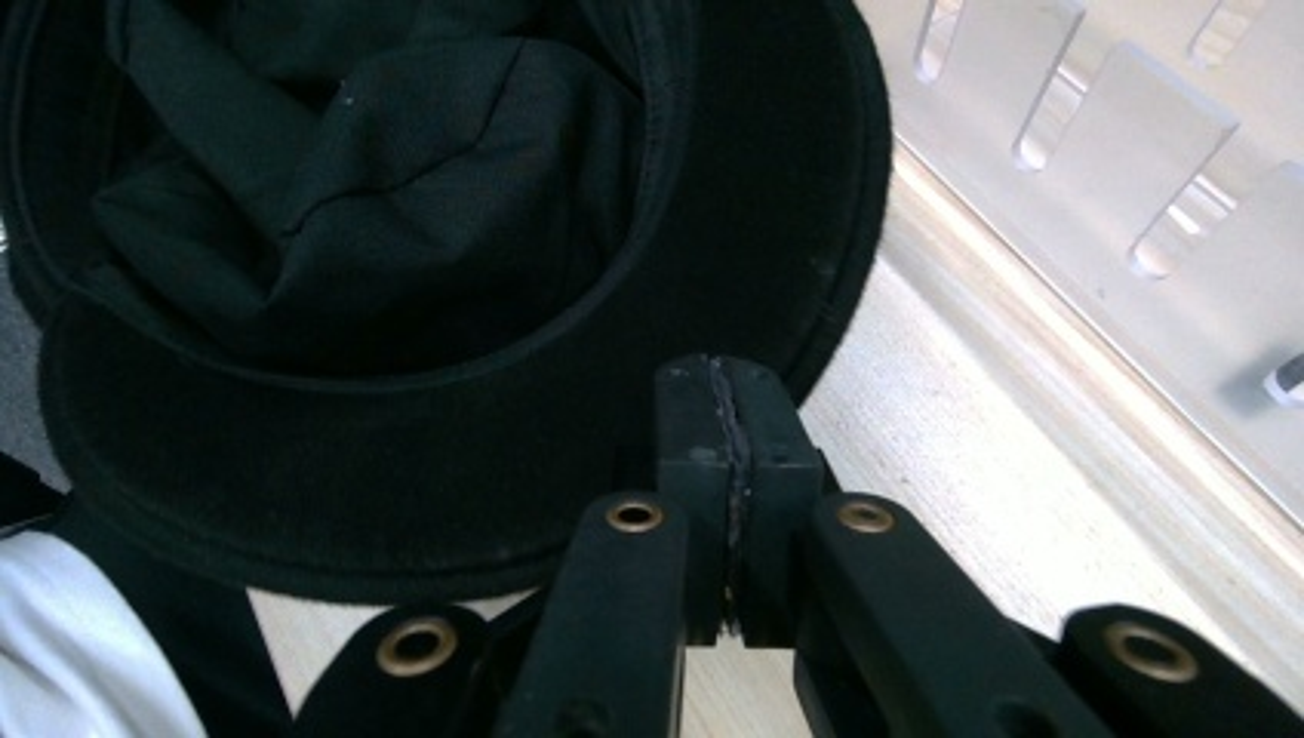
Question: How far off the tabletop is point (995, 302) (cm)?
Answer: It's 0.0 cm up.

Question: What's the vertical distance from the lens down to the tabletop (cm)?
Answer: It's 17.1 cm up.

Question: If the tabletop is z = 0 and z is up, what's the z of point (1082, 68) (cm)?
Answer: Its height is 3.4 cm.

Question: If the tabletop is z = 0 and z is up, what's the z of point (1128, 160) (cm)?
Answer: Its height is 2.2 cm.

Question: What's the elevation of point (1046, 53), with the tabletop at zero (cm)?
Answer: Its height is 3.1 cm.

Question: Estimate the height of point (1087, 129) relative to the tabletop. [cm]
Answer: It's 2.2 cm up.

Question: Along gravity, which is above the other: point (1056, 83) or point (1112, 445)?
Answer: It's point (1056, 83).

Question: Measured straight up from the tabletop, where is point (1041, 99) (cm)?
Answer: It's 2.0 cm up.

